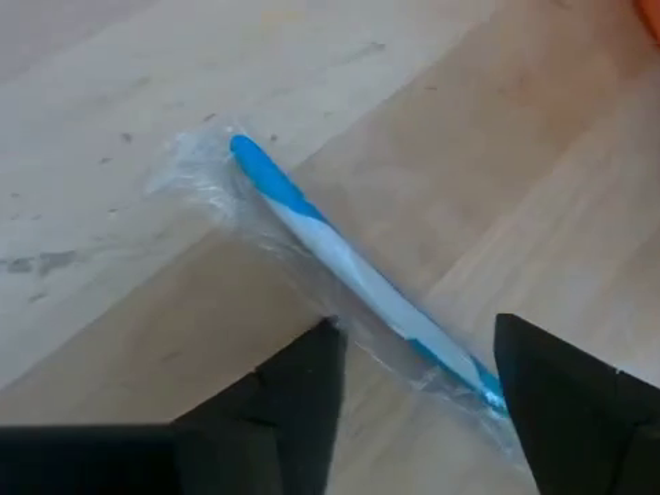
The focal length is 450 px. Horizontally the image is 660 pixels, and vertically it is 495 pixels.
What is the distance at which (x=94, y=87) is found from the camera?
9.4 cm

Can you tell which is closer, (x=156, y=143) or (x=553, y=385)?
(x=553, y=385)

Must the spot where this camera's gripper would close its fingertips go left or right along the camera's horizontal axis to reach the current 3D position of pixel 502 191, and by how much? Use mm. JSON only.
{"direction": "right", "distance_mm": 29}

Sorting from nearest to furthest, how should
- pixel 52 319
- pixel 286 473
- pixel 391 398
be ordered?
pixel 286 473, pixel 52 319, pixel 391 398

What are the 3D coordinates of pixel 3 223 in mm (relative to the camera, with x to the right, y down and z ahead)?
(-60, -4, 89)

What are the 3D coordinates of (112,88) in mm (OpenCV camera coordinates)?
(-44, -32, 95)

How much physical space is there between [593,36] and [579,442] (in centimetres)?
13.3

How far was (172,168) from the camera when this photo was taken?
0.098 meters

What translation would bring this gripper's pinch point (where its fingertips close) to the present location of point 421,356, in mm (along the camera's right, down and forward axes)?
(2, 8, 5)

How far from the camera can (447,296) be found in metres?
0.117

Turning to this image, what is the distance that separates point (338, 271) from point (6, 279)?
0.064 meters

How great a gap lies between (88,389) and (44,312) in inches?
0.67

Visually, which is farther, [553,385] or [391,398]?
[391,398]

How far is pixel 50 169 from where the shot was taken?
0.299ft

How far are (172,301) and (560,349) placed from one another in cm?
7.8

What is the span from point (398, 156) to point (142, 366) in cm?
7.6

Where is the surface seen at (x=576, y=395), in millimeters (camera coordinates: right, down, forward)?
(39, 23, 66)

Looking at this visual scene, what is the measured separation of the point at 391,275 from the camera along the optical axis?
11.2 cm

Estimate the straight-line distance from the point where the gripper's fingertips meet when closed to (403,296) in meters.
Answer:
0.009

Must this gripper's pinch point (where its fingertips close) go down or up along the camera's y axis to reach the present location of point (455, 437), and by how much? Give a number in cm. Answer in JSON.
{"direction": "down", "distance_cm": 3.1}

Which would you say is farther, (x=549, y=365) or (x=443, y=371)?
(x=443, y=371)

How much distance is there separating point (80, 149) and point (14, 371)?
0.144ft

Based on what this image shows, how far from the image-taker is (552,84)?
0.132m

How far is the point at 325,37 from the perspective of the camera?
110mm

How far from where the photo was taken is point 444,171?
11.9 centimetres

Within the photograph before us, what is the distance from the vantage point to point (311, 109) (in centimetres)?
10.8

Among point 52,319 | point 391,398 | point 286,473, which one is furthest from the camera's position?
point 391,398
